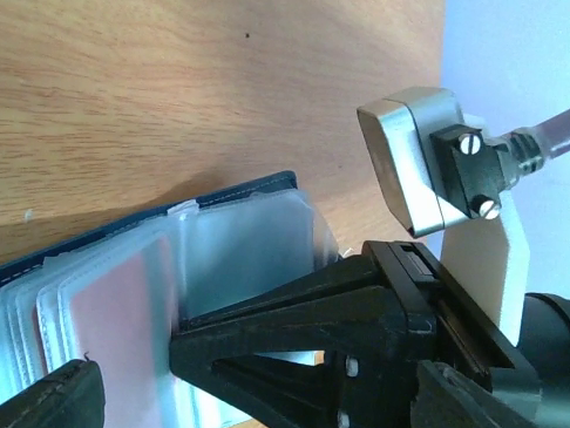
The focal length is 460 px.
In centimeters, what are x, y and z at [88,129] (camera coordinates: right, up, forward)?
(-5.8, 2.5, 13.2)

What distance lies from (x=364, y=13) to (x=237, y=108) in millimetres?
189

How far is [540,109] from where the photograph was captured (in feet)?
2.110

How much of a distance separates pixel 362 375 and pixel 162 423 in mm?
71

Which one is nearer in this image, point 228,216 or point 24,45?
point 24,45

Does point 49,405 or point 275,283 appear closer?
point 49,405

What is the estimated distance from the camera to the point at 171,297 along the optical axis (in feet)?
0.517

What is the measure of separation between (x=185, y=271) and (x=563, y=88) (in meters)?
0.643

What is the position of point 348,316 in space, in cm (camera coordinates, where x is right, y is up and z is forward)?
(1.9, -3.1, 14.1)

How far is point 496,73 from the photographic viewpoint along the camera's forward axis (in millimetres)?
659

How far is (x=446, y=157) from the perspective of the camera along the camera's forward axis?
0.416 feet

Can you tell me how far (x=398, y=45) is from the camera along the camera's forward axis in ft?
1.432

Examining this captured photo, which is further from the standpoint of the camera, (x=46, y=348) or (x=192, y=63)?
(x=192, y=63)

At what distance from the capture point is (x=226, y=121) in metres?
0.196

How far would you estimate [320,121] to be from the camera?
0.288 m

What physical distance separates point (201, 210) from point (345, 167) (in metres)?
0.184

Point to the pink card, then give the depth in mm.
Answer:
(124, 333), 132 mm

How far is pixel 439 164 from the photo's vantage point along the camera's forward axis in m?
0.133
